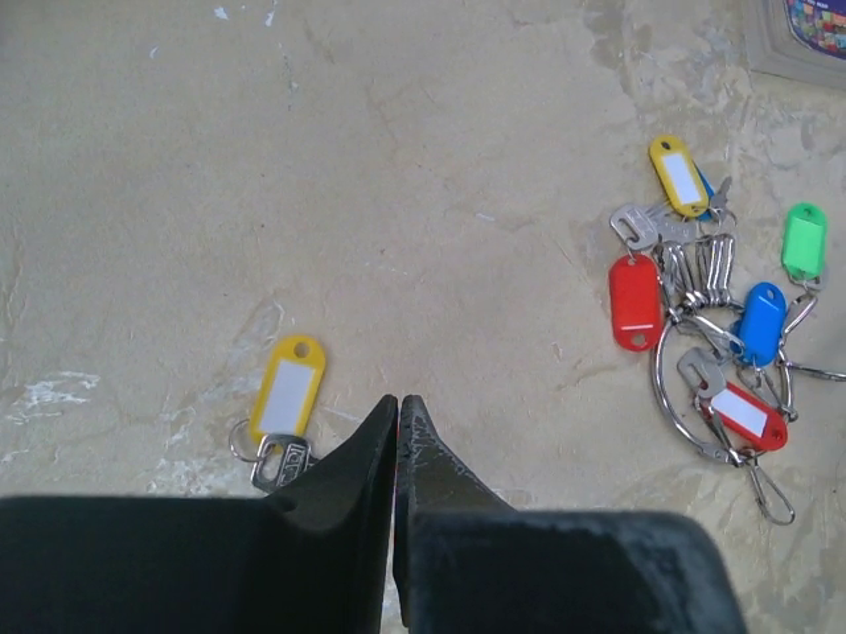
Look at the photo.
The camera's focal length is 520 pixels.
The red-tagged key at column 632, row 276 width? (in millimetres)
About 22 mm, judging by the image.
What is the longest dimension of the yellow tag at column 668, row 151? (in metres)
I'd guess 0.048 m.
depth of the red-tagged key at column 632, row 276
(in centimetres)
25.3 cm.
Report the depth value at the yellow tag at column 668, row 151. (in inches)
I'd say 10.9 in.
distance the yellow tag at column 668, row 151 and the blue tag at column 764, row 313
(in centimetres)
I get 10.0 cm.
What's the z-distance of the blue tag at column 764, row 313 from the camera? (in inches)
10.5 in, roughly.
